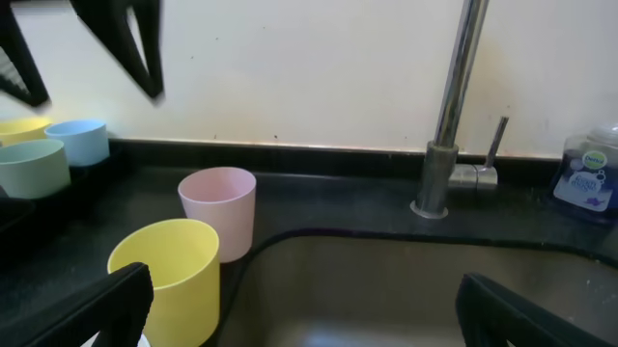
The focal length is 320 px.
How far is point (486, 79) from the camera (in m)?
0.433
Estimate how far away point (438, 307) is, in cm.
28.8
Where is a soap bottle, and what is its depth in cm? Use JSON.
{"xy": [589, 173], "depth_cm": 38.5}
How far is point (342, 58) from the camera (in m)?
0.440
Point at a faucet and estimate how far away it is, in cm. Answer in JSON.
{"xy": [454, 116], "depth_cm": 35.7}
